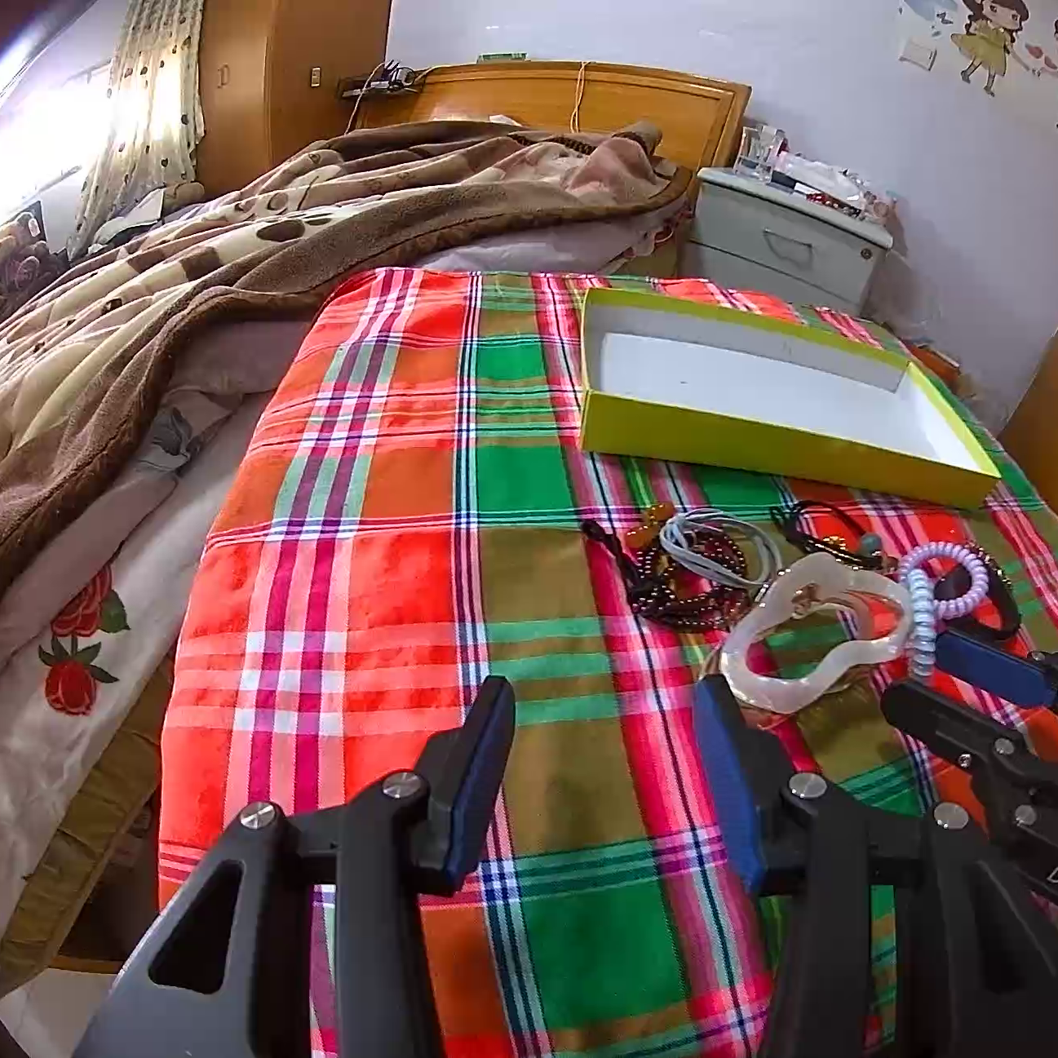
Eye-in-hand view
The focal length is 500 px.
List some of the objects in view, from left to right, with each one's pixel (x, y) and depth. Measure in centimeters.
- dark beaded bracelet: [649, 580], 19.4 cm
- yellow-green cardboard box: [665, 377], 30.0 cm
- white nightstand: [746, 232], 81.0 cm
- white hair claw clip: [817, 581], 16.8 cm
- purple spiral hair tie: [964, 604], 19.3 cm

